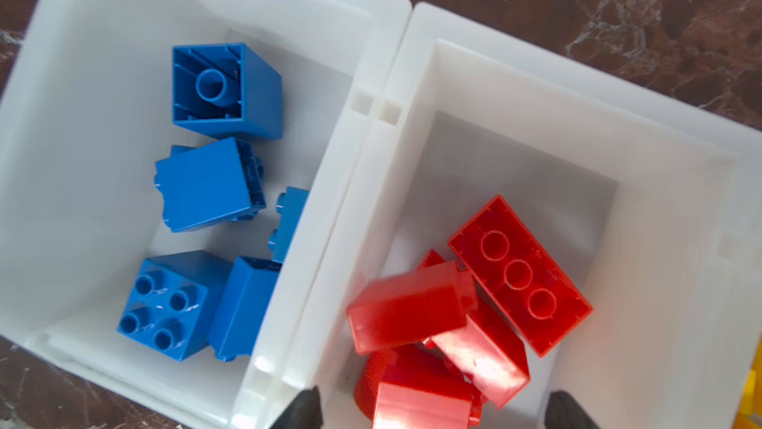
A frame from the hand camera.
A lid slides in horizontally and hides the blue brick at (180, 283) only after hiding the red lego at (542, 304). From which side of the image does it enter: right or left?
right

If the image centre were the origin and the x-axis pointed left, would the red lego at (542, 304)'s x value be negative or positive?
negative

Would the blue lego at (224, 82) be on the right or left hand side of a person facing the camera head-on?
right

